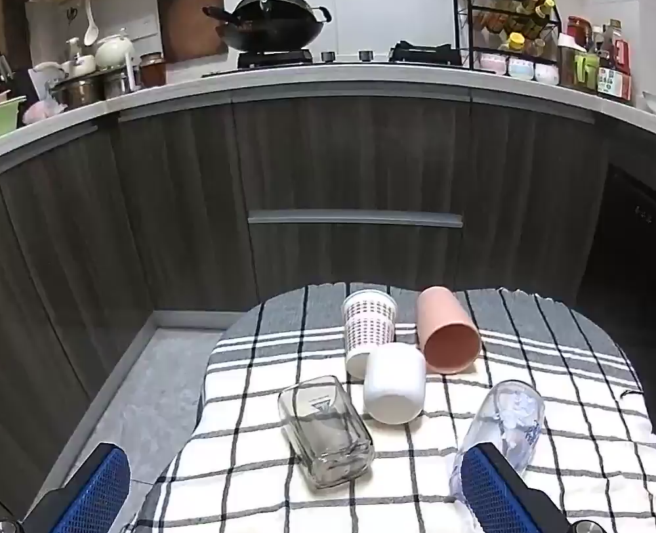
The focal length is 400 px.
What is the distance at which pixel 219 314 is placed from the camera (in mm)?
1318

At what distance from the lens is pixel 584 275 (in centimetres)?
107.0

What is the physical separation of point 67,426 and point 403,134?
1147 millimetres

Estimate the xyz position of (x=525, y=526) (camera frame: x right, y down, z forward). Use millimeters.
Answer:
(45, 54, 67)

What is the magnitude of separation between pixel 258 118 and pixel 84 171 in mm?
487

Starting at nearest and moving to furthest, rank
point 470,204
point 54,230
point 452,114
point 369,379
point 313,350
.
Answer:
point 369,379 < point 313,350 < point 54,230 < point 452,114 < point 470,204

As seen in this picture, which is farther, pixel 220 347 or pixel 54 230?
pixel 54 230

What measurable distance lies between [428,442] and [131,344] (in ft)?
3.62

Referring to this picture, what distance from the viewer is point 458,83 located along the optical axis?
2.927ft

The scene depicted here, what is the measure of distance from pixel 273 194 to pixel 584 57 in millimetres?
1051

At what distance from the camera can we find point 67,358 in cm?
85.2

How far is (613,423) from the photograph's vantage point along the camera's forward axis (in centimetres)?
38.0

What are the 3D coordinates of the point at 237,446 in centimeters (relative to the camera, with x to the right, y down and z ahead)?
(-9.4, 18.5, 38.3)

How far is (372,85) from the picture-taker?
0.94 meters

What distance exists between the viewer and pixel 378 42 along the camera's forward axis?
1.38m

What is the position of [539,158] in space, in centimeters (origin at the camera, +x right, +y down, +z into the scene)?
(57.2, -31.1, 96.5)

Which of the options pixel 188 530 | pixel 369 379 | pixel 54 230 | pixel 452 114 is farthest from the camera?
pixel 452 114

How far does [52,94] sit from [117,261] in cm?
89.3

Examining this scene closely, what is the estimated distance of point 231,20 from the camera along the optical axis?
3.113 ft

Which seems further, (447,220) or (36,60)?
(36,60)

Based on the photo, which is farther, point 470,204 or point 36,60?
point 36,60

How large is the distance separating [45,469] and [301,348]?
0.76m

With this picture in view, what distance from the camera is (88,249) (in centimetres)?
96.1
